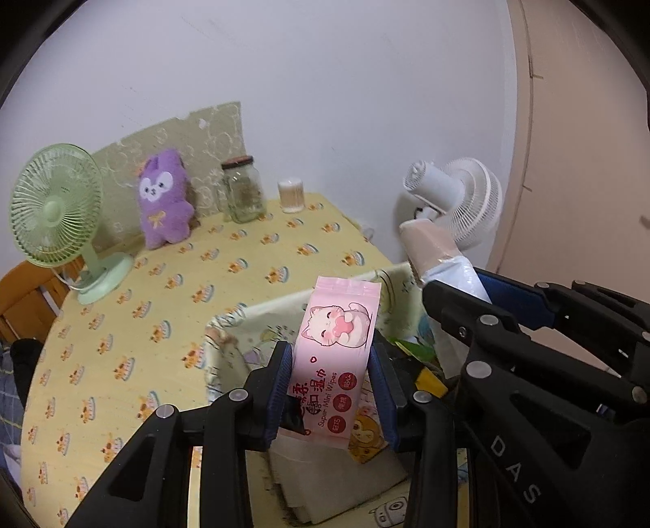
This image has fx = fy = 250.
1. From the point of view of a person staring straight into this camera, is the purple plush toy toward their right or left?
right
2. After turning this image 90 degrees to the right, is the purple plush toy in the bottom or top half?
top
